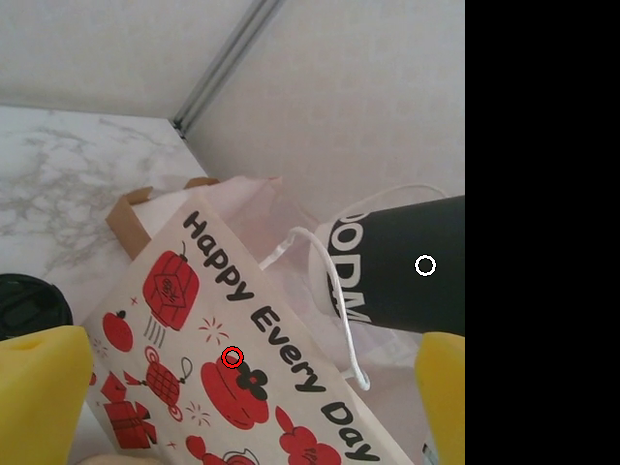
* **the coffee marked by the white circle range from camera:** 18.4 centimetres
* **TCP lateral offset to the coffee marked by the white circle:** Right by 8.3 centimetres
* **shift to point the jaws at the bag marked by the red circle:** Left by 1.6 centimetres, down by 13.0 centimetres
